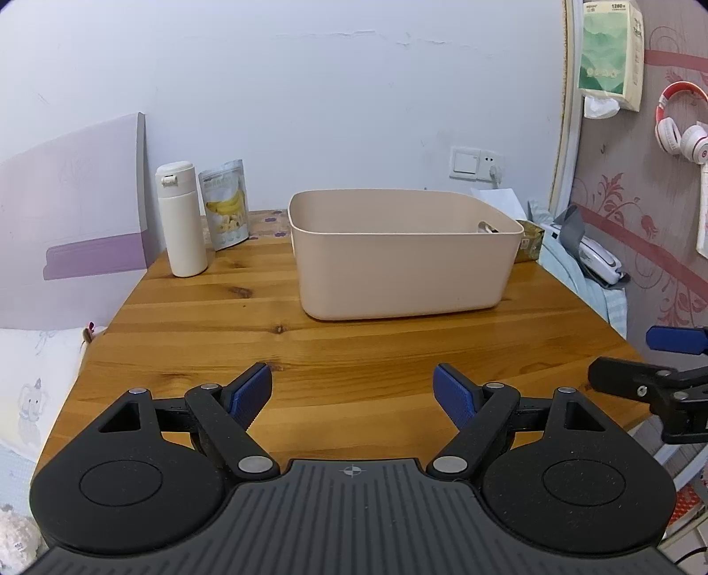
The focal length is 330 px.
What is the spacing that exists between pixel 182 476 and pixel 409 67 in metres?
0.879

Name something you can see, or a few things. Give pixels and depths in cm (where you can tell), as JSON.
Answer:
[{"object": "big beige bin", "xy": [400, 252], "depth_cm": 34.5}, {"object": "snack bag", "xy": [225, 203], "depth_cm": 56.8}, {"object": "white bottle", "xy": [182, 219], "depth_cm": 44.6}, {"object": "green tissue box", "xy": [610, 50]}, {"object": "wooden tabletop", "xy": [354, 350], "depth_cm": 36.2}]

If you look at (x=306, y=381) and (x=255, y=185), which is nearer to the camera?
(x=306, y=381)

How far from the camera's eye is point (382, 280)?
36.4 cm

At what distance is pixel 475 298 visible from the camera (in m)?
0.405

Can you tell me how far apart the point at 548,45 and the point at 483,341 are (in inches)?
37.88

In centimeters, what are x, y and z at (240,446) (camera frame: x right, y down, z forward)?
(-2.6, 3.6, 6.7)

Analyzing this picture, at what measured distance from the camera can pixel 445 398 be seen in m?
0.128

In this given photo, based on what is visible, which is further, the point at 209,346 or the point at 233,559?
the point at 209,346

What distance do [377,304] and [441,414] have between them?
150 millimetres

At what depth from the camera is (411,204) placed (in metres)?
0.532

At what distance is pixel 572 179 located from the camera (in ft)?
2.729

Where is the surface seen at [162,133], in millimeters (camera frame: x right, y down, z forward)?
(-470, -387, 651)

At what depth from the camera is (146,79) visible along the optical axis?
0.567m

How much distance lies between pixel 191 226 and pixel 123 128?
43.2cm

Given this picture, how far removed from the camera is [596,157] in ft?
2.345

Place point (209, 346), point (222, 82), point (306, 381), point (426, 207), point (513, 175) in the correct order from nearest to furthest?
1. point (306, 381)
2. point (209, 346)
3. point (426, 207)
4. point (222, 82)
5. point (513, 175)

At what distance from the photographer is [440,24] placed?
0.621m
